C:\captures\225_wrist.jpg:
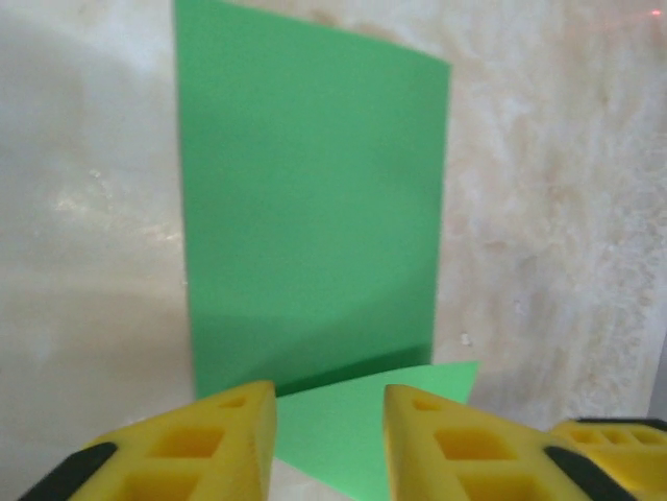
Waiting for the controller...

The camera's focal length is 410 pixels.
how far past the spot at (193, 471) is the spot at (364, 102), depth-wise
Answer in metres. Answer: About 0.069 meters
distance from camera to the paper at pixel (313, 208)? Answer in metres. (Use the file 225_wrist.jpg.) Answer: About 0.122 meters
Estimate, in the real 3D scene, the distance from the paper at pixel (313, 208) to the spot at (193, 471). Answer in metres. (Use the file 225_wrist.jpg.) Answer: About 0.079 meters
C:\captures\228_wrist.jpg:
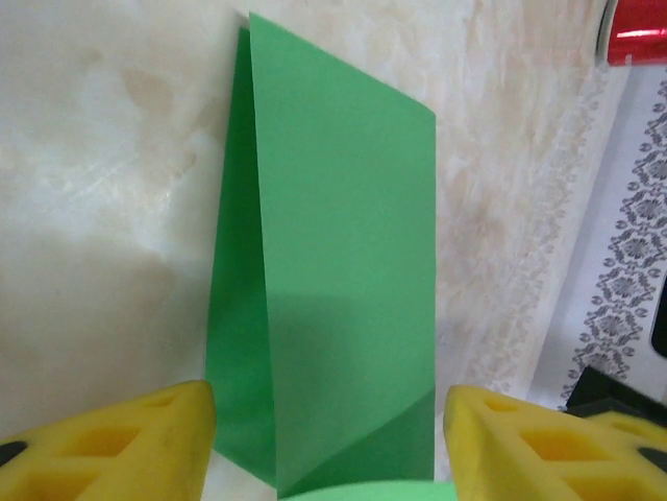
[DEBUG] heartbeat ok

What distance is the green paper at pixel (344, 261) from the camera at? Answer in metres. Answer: About 0.111 meters
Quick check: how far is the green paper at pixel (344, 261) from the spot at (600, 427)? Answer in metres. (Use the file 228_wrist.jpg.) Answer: About 0.066 meters
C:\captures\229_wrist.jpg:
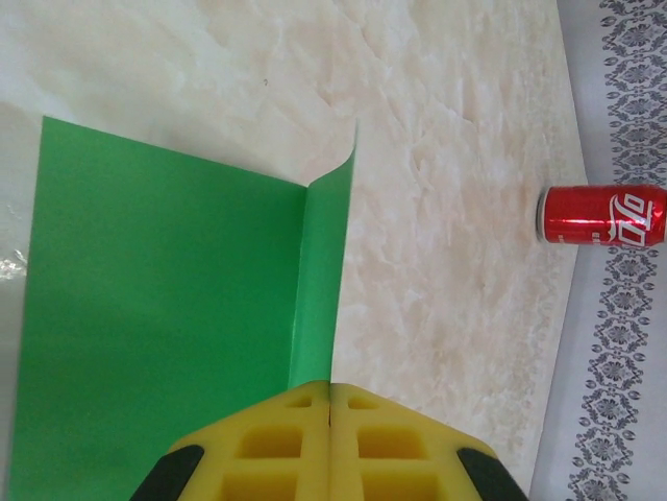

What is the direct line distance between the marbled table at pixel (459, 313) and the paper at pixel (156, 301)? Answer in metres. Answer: About 0.245 meters
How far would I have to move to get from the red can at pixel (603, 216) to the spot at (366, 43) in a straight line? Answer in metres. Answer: About 0.350 meters
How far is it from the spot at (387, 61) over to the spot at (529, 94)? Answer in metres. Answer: About 0.265 meters
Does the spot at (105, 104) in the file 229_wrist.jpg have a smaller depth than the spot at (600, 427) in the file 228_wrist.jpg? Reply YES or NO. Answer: NO
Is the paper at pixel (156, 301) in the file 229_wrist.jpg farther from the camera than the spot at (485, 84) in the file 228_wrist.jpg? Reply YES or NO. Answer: NO
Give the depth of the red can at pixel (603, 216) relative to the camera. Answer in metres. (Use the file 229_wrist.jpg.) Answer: About 0.416 meters
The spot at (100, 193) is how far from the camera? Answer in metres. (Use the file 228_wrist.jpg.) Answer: About 0.075 meters
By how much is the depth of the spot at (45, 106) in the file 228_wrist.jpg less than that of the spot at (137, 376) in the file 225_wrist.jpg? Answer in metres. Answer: 0.031 meters
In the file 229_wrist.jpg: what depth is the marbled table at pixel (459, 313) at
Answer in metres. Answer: About 0.315 meters
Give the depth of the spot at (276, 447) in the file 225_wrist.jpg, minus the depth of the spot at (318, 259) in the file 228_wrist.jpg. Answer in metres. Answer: 0.022 meters
